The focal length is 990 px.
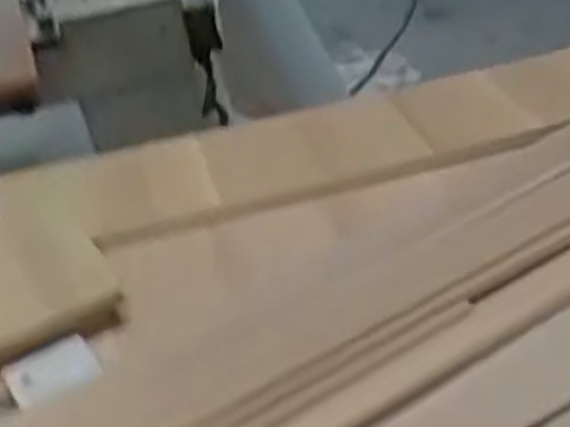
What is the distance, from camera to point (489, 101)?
1.083 meters

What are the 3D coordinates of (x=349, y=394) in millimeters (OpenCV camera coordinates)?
(54, 150, 813)

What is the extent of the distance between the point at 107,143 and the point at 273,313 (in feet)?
1.686

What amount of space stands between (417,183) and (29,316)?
0.417 m

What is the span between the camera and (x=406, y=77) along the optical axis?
8.068 feet

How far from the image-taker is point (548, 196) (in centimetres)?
94.6

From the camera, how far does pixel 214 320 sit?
0.963 m

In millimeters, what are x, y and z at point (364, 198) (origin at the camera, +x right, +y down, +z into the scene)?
(83, -15, 1037)

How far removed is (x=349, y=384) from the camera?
816 mm

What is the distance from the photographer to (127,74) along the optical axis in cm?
130.5

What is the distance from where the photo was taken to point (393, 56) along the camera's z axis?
2.598 metres

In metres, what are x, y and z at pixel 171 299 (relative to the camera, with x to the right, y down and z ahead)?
(-0.108, 0.082, 0.950)

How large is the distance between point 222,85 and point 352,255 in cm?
67.9

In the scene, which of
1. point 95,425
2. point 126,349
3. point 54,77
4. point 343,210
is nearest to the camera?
point 95,425

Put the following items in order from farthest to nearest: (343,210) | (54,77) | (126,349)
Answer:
(54,77) → (343,210) → (126,349)

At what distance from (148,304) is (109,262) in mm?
55

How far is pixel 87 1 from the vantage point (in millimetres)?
1308

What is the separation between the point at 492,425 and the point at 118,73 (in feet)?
2.430

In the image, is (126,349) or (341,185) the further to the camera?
(341,185)

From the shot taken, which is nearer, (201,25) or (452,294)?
(452,294)

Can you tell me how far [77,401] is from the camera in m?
0.820

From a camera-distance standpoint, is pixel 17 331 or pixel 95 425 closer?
pixel 95 425

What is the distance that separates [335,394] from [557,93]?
46.1 cm
